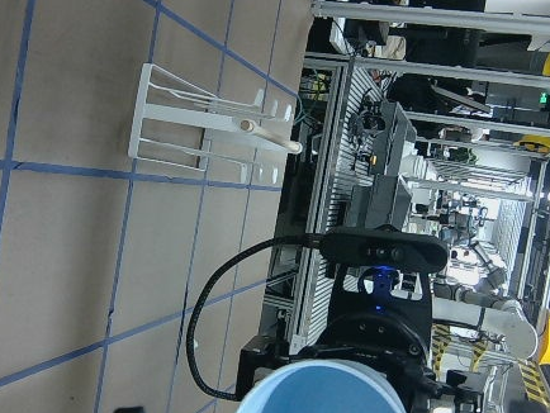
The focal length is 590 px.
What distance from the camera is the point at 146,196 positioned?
87.0 cm

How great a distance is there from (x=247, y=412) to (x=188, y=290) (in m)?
0.848

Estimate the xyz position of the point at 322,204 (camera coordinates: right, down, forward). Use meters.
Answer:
(0.169, -0.007, 2.090)

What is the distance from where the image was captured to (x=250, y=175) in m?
1.263

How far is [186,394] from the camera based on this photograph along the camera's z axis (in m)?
1.146

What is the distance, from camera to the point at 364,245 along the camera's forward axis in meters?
0.401

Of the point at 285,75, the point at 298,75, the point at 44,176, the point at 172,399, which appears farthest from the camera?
the point at 298,75

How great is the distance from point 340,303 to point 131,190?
19.68 inches

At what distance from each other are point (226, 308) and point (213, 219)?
0.787 feet

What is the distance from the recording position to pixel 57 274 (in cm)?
70.8

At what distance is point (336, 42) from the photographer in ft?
6.671

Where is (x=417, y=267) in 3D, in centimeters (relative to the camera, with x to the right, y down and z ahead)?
(9.5, 4.1, 39.1)

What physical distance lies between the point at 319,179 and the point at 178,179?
1175mm

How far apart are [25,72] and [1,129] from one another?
0.065 metres

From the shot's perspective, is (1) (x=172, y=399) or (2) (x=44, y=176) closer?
(2) (x=44, y=176)

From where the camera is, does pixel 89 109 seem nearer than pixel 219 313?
Yes

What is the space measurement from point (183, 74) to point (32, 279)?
1.306 ft

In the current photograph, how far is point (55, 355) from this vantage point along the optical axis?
2.398 feet

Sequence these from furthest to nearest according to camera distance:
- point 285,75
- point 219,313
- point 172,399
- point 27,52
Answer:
point 285,75
point 219,313
point 172,399
point 27,52

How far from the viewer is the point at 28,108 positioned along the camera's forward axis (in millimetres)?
614

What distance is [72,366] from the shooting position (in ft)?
2.530

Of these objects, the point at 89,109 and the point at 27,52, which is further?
the point at 89,109

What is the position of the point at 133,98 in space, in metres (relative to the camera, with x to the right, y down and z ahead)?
(-0.191, -0.146, 0.795)
